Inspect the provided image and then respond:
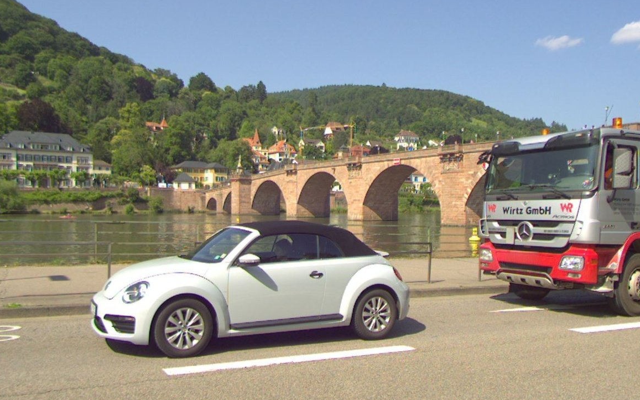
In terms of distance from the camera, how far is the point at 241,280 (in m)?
6.26

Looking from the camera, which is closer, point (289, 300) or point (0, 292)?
point (289, 300)

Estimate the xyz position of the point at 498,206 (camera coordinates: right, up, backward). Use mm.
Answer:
(3345, -116, -10533)

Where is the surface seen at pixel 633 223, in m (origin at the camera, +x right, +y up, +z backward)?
(5.29, -0.39, -9.58)

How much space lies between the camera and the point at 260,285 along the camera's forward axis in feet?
20.8

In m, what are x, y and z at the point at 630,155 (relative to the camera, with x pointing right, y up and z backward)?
(5.32, 0.72, -9.75)

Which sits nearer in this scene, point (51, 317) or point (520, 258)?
point (51, 317)

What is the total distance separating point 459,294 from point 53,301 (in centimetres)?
766

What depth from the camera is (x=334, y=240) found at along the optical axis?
280 inches

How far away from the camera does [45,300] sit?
322 inches

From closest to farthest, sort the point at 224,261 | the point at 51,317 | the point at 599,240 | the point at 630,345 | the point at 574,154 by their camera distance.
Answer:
the point at 224,261, the point at 630,345, the point at 51,317, the point at 599,240, the point at 574,154

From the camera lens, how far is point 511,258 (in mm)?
10163

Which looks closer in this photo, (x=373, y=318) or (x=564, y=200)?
(x=373, y=318)

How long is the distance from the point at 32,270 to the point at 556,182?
10379 mm

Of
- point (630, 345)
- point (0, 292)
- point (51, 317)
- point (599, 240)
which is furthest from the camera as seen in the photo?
point (599, 240)

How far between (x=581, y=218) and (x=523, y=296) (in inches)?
100.0

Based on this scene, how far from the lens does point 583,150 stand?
11080 mm

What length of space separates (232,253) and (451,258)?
12.5 metres

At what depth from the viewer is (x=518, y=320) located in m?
8.47

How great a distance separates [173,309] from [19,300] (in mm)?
3724

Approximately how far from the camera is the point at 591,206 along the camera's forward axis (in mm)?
9153

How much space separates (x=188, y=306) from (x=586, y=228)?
21.5ft

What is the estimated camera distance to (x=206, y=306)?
594 cm
